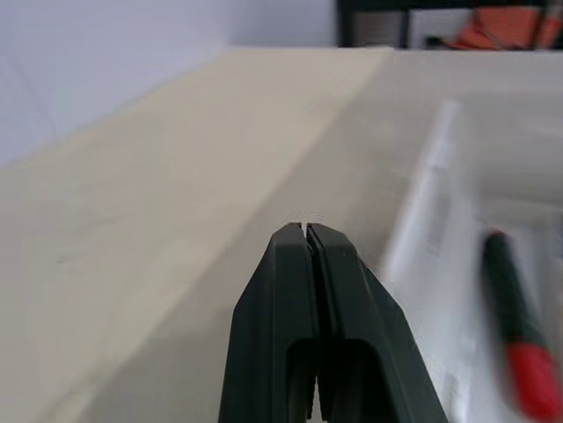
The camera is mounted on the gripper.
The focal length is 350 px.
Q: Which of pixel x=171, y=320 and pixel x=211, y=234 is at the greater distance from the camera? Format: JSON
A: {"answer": "pixel x=211, y=234"}
